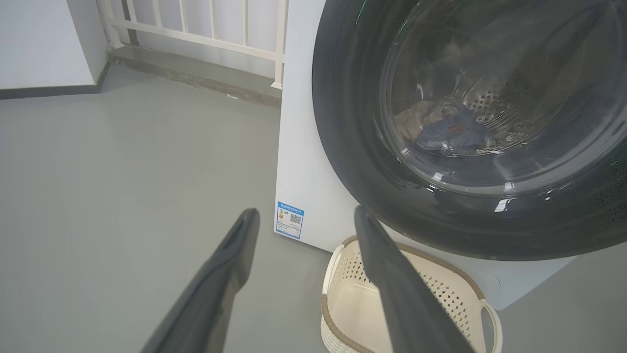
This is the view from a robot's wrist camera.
[request] Find the real distance, not the image one, between the spot at pixel <162, 79> and the spot at pixel <178, 61>. (Unit: millimeters)
[reply] 205
[request] When you look at this photo, can you tell me which of the two, the spot at pixel <308, 104> or the spot at pixel <191, 45>, is positioned farther away from the camera that took it?
[reply] spot at pixel <191, 45>
[request] Please compute the straight-line distance between the spot at pixel <383, 84> and the spot at pixel <293, 37>. (Unit: millimeters)
[reply] 144
[request] How far into the scene is the spot at pixel <293, 37>, counting from the camera? (Unit: millimeters)
[reply] 330
